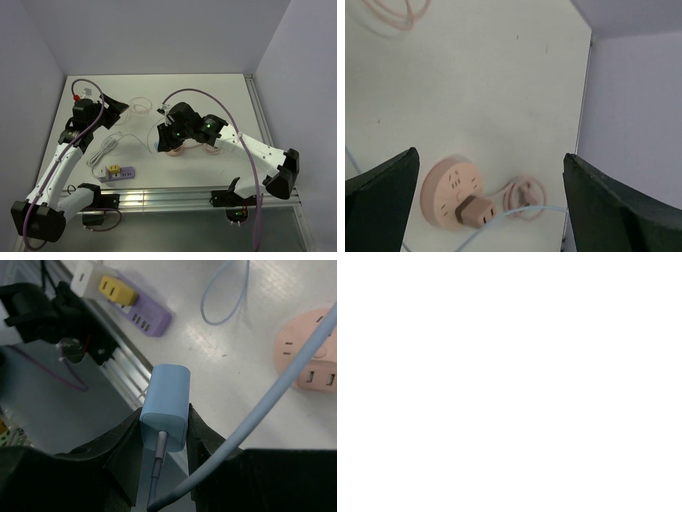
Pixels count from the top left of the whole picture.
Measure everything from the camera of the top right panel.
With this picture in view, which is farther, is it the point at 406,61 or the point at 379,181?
the point at 406,61

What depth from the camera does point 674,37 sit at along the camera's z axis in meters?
0.826

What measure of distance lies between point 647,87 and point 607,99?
0.114 metres

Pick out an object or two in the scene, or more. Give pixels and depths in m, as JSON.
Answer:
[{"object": "small pink coil", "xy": [521, 197], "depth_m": 0.619}, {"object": "pink plug", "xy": [470, 211], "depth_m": 0.415}]

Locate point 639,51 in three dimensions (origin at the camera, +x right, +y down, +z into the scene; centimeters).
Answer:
(37.1, -22.0, 87.3)

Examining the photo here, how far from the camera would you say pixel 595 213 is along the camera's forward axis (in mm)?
100

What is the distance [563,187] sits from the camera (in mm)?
789

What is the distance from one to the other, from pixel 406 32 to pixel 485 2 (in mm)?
173

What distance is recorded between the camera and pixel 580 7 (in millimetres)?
782

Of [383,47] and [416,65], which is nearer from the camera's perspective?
[383,47]

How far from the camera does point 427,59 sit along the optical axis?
400mm

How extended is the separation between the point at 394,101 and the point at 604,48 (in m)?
0.752

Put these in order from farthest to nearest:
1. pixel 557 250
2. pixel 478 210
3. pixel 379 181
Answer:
pixel 557 250
pixel 478 210
pixel 379 181

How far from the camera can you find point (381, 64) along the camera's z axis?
34.6cm

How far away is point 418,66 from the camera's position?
389 millimetres

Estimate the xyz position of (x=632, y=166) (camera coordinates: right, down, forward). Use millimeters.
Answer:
(327, 113, 823)

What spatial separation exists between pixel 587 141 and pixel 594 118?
0.077m

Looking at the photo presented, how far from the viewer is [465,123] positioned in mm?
470
